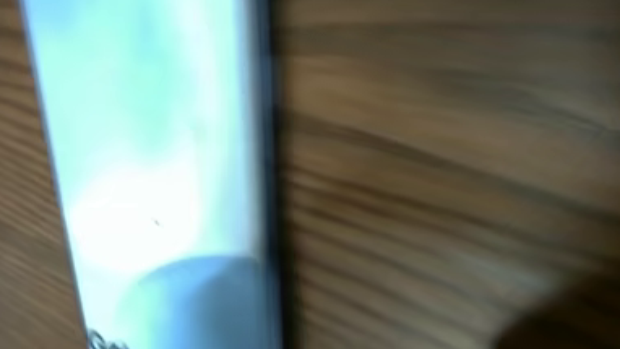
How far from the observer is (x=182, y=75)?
0.353 ft

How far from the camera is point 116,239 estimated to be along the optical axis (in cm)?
13.4

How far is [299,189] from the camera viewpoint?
0.368ft

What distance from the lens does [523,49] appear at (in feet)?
0.275

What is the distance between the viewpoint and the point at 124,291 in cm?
13.8

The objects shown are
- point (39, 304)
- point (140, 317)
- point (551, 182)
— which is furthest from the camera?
point (39, 304)

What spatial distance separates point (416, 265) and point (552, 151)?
3.3cm

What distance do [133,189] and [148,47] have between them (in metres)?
0.034

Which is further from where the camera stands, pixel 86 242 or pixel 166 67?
pixel 86 242

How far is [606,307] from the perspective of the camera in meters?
0.086

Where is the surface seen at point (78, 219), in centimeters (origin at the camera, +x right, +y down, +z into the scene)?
(-6.3, 1.2, 14.1)

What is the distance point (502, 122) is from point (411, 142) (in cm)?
1.6

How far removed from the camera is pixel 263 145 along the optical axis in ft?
0.353

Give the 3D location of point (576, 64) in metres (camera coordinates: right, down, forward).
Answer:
(0.040, -0.016, 0.081)

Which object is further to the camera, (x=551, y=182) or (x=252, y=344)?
(x=252, y=344)

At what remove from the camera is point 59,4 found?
0.399ft

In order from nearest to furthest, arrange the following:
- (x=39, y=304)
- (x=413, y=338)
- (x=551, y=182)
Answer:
1. (x=551, y=182)
2. (x=413, y=338)
3. (x=39, y=304)

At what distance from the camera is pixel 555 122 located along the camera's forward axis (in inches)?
3.31

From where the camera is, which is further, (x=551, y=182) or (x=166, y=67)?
(x=166, y=67)

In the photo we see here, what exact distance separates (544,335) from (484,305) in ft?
0.036

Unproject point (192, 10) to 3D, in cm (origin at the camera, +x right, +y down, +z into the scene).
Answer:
(-2.3, -3.1, 10.2)

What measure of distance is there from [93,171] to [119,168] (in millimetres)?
11

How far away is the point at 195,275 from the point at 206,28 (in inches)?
2.19
